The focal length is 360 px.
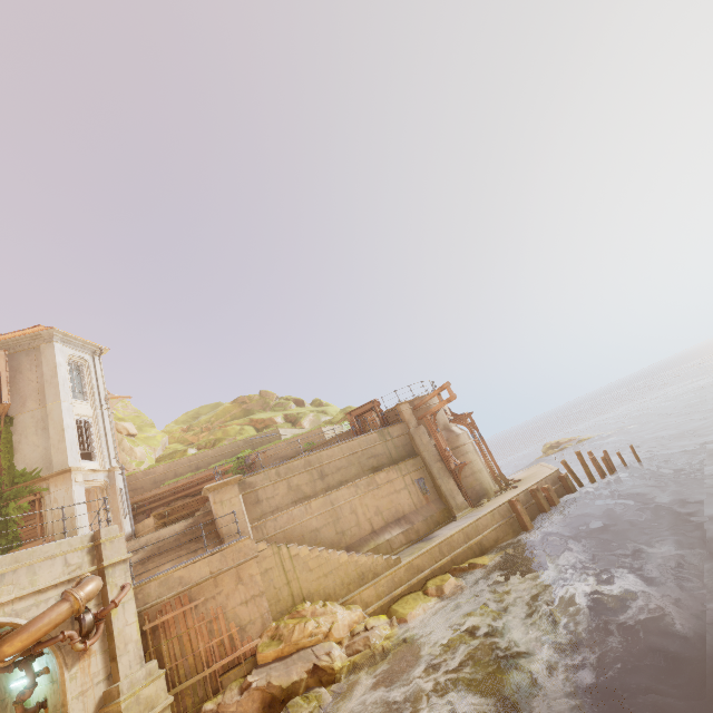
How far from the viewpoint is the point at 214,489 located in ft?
50.2

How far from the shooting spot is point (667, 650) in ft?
24.5

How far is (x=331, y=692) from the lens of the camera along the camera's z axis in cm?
1034

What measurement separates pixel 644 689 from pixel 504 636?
394cm

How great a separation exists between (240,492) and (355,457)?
20.6ft

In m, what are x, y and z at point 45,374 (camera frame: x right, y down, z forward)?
(-17.51, 1.03, 20.05)

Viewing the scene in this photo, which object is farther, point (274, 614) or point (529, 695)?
point (274, 614)

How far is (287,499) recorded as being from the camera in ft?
55.5

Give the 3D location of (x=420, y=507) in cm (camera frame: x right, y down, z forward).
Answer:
(344, 810, 1912)

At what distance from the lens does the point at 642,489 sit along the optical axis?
19.0m

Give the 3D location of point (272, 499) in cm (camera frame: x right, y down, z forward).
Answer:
(-393, 668, 1664)

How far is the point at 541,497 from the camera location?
18500 mm

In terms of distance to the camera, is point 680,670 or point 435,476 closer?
point 680,670

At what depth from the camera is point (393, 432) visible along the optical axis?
2097cm

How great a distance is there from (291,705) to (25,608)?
291 inches

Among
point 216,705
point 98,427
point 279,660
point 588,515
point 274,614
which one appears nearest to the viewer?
point 216,705

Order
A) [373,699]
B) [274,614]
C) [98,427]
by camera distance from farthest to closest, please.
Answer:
1. [98,427]
2. [274,614]
3. [373,699]

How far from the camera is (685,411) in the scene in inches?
1428

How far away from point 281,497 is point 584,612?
12.1m

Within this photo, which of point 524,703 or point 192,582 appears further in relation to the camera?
point 192,582

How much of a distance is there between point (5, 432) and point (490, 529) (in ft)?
81.9

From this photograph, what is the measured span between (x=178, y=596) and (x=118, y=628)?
1741 millimetres

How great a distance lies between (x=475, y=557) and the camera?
15945 mm
